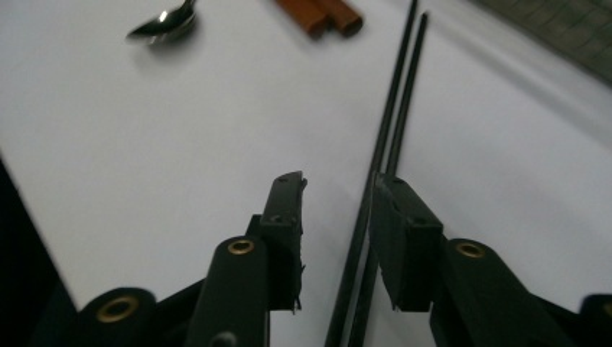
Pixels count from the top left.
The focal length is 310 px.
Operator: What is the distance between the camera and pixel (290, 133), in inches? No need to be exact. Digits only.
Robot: 6
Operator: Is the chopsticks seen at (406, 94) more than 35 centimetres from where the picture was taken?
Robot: no
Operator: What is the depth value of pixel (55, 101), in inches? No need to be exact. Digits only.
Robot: 8
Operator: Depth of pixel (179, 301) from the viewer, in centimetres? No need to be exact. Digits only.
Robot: 6
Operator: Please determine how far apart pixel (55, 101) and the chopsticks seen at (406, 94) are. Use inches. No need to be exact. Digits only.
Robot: 8
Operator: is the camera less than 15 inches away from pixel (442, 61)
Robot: yes
